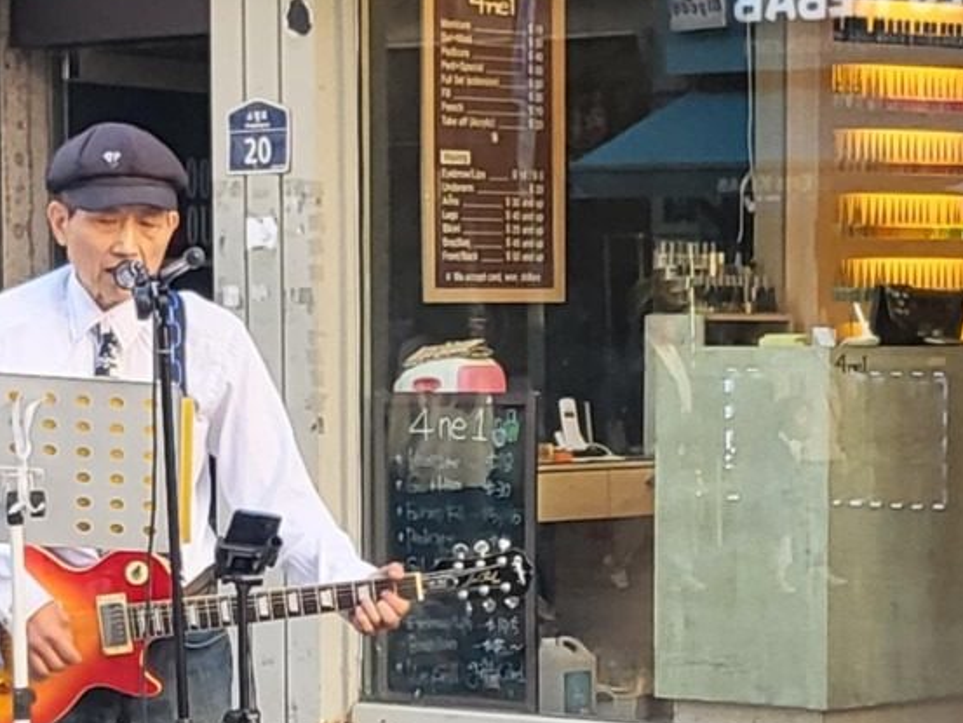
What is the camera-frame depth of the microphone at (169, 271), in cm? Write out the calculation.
Opposite edges: (113, 280), (207, 261)
Actual size across the line of sight ~ 17.1 cm
Size in the image = sqrt((207 - 113)**2 + (280 - 261)**2) = 96 px
Focal length ~ 3220 px
Depth = focal length * actual size / size in the image = 3220 * 17.1 / 96 = 573.6 cm
